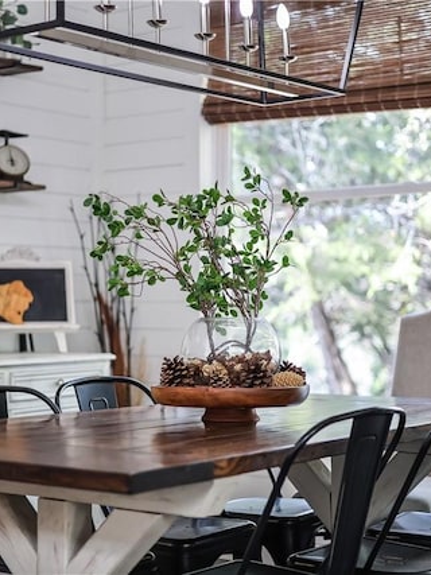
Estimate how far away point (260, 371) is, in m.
2.81
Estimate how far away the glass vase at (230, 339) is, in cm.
287.1
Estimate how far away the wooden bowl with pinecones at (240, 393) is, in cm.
280.5
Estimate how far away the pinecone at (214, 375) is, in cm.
279.5
